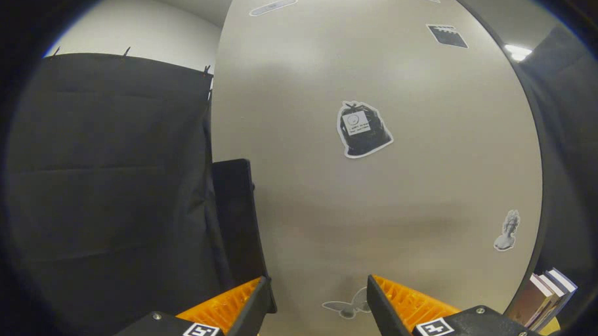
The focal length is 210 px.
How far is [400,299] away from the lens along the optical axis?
9.5cm

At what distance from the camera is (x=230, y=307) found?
0.311 ft

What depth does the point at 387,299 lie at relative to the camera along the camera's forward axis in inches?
3.76

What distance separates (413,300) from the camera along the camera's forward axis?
8.7 cm

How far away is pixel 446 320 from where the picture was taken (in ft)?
0.174

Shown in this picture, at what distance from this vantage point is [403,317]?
0.248 ft

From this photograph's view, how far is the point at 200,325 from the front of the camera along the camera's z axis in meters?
0.064

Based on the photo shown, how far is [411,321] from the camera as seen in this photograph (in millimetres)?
69

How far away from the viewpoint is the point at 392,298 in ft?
0.328
